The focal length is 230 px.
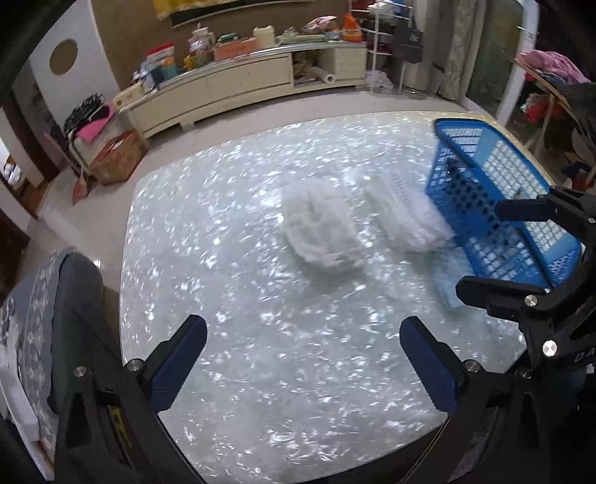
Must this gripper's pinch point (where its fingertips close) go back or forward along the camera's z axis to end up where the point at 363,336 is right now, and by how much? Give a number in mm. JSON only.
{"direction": "forward", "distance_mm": 115}

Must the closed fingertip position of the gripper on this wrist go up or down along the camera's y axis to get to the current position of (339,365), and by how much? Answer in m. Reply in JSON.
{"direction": "down", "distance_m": 0.096}

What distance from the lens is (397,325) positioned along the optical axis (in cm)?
24.8

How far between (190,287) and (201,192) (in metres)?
0.178

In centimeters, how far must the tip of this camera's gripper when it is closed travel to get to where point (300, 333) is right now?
13.6

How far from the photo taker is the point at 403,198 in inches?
11.32

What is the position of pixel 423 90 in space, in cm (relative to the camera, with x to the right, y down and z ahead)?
(114.3, -148.7, 150.7)

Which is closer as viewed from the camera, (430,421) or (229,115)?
(430,421)

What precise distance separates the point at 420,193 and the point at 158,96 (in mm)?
1571

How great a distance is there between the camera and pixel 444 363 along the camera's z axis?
0.065 m

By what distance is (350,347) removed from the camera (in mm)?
240

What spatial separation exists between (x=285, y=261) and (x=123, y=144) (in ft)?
4.886

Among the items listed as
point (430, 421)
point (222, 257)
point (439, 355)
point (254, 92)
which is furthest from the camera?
point (254, 92)

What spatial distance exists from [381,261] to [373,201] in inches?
4.01

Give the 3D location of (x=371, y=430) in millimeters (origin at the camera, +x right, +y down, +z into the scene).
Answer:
(80, 205, 188)

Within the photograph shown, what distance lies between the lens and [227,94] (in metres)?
1.215

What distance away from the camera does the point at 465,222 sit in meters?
0.243

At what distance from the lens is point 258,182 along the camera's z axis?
37.0 centimetres

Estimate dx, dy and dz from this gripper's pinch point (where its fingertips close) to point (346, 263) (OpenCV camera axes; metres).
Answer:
(0.055, -0.018, 0.141)

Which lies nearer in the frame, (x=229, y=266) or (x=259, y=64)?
(x=229, y=266)

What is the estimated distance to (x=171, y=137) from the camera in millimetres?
1293

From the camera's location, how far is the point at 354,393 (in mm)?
214

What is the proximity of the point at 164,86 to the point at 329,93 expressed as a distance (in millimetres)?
1190

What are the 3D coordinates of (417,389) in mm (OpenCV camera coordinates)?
(138, 166, 206)

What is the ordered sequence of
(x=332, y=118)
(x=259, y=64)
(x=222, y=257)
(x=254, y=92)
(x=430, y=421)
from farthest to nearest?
(x=254, y=92), (x=259, y=64), (x=332, y=118), (x=222, y=257), (x=430, y=421)

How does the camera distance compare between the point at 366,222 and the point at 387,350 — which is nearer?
the point at 387,350

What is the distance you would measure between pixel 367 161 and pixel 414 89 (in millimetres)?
1908
